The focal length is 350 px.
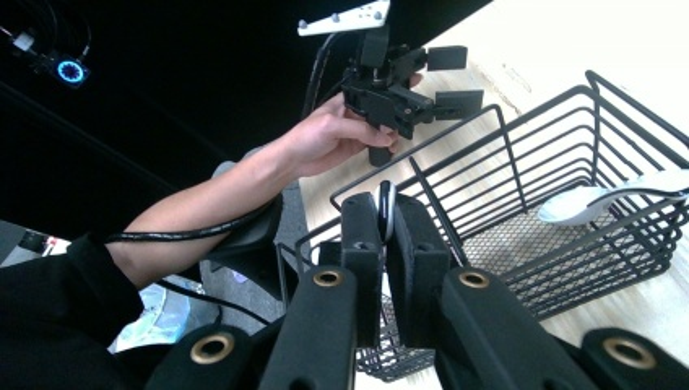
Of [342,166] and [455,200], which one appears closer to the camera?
[455,200]

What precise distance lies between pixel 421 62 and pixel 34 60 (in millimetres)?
1103

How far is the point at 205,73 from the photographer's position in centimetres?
113.2

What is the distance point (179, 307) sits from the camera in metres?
1.143

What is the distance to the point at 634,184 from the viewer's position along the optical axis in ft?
0.552

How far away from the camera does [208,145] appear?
4.443 feet

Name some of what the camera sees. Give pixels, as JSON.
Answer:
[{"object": "handle", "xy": [387, 213]}, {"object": "basket", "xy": [561, 138]}]

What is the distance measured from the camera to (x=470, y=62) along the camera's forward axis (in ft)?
1.406

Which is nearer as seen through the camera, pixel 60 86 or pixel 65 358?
pixel 65 358

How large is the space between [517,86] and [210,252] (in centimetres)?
39.8

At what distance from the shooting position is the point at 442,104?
300 mm

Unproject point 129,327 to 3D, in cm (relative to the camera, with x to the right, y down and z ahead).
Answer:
(-70.7, 43.7, 115.4)

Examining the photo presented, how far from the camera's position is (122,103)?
1140mm

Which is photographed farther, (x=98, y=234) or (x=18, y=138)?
(x=18, y=138)

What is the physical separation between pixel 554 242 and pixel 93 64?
1268 millimetres

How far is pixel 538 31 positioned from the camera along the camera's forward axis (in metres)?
0.399

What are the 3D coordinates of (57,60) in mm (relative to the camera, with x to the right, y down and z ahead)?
(-790, -369, 967)

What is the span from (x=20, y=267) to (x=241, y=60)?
35.30 inches
